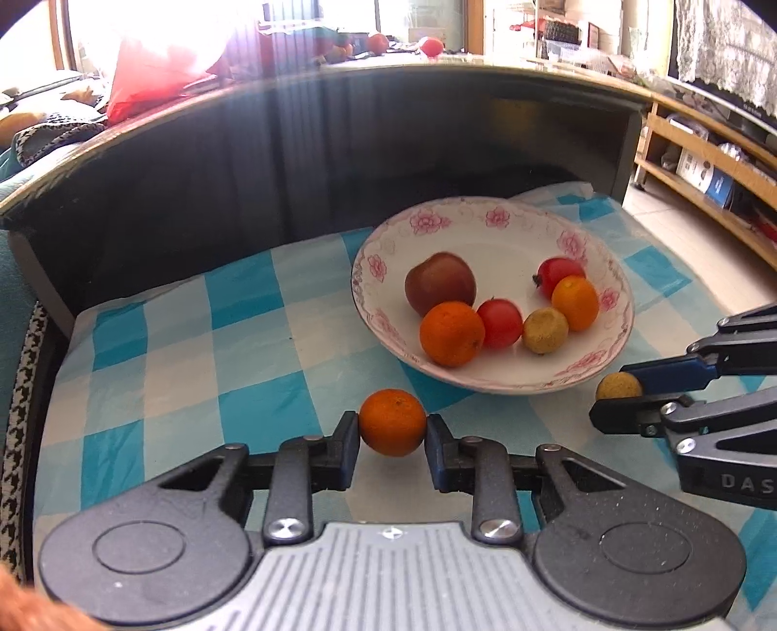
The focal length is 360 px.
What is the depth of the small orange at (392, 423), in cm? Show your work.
Physical size ≈ 2.8 cm
Edges: (392, 388), (392, 457)
Size in the image = 457 − 388 = 69 px
Distance from the camera = focal length × physical size ÷ size in the image = 360 × 2.8 ÷ 69 = 14.6 cm
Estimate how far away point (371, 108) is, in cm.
21.7
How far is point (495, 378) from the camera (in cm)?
18.9
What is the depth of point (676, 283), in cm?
24.4
